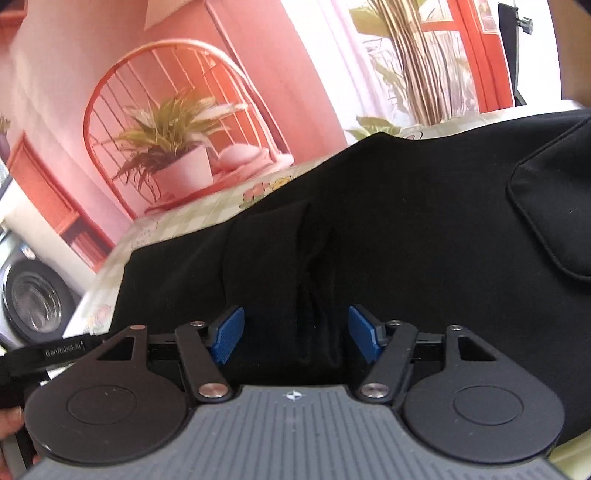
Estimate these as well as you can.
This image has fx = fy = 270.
Work out how far point <455, 276> is from the camera's viewpoint.
1) 6 inches
2) 3 inches
1)
What's the depth to point <460, 159>?
1) 5 inches
2) 8 inches
2)
How far does the camera sit from point <400, 123>?
1) 18 inches
2) 32 inches
1)
Find the distance between point <448, 362> and point <400, 123>.
1) 32 inches
2) 91 inches
3) 54 inches
4) 19 inches
4)
Does point <493, 85> sit beyond the 6 inches mark from the camera?
1) Yes
2) No
1)
